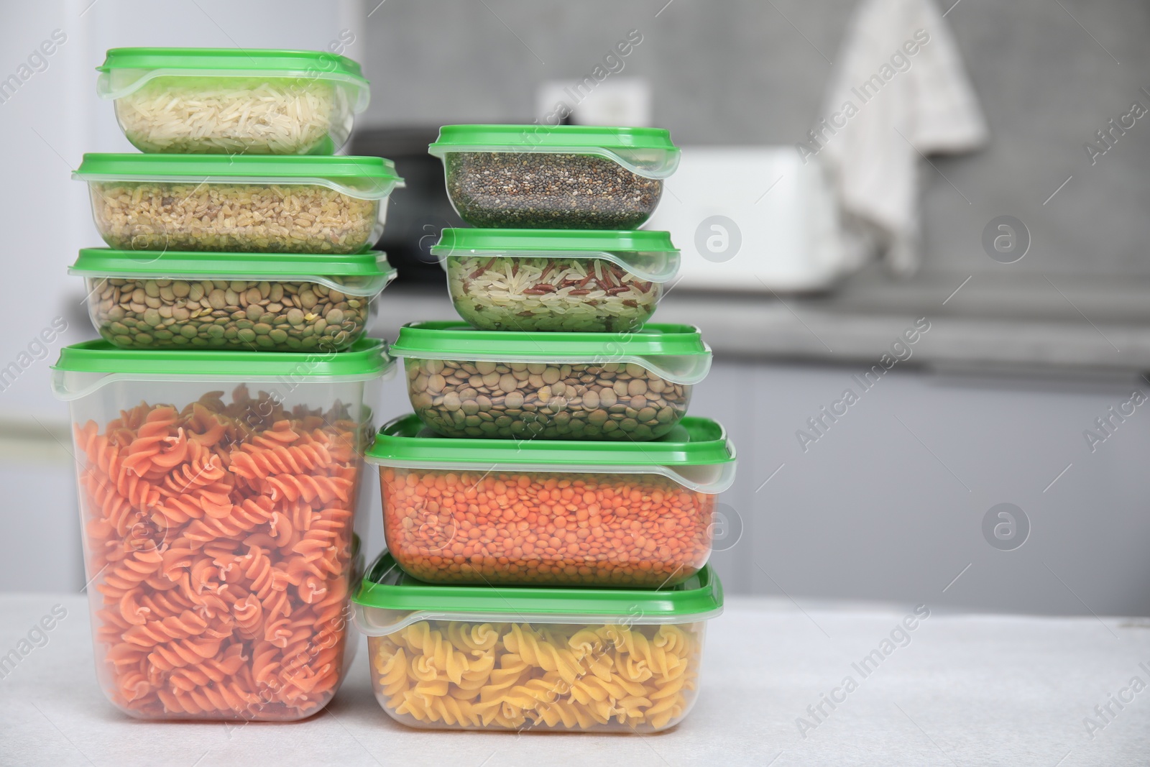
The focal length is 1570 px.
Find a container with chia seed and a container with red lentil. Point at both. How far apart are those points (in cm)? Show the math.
Container with chia seed: at (555, 175), depth ≈ 61.4 cm
Container with red lentil: at (550, 505), depth ≈ 60.2 cm
Gap across the image ≈ 12.8 cm
Depth gap = 61.4 - 60.2 = 1.2 cm
Distance = sqrt(gap across the image^2 + depth gap^2) = sqrt(12.8^2 + 1.2^2) = 12.9 cm
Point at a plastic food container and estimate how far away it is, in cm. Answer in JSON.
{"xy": [218, 522], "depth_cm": 59.5}
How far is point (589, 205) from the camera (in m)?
0.620
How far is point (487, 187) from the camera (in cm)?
62.2
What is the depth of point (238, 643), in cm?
60.3
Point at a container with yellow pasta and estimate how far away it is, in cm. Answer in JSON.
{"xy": [535, 653], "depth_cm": 60.2}
